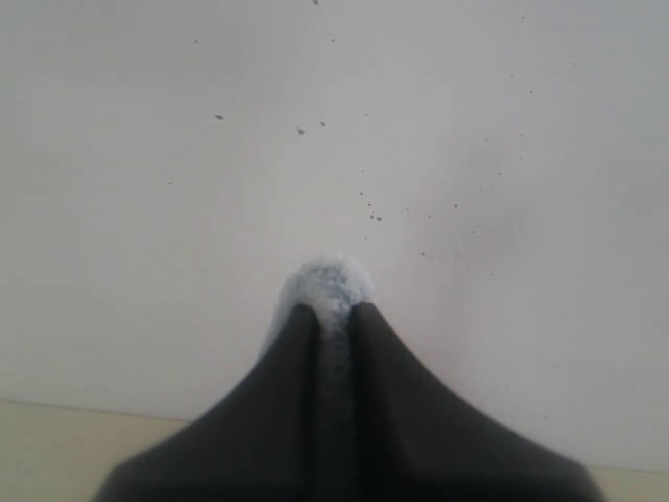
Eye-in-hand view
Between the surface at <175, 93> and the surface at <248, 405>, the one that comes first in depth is the surface at <248, 405>.
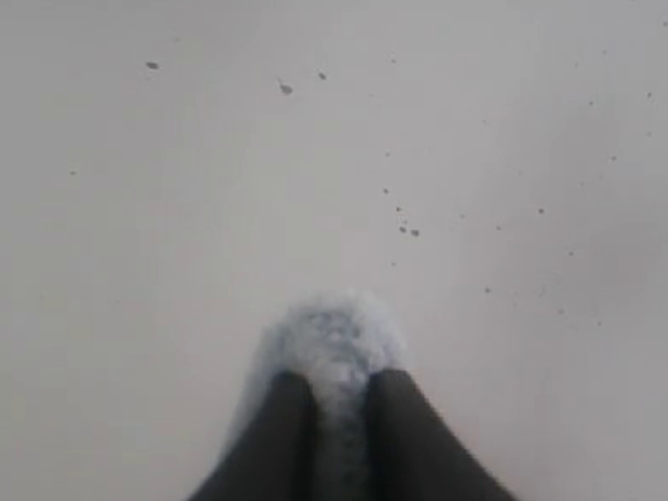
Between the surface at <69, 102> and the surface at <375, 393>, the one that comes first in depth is the surface at <375, 393>.
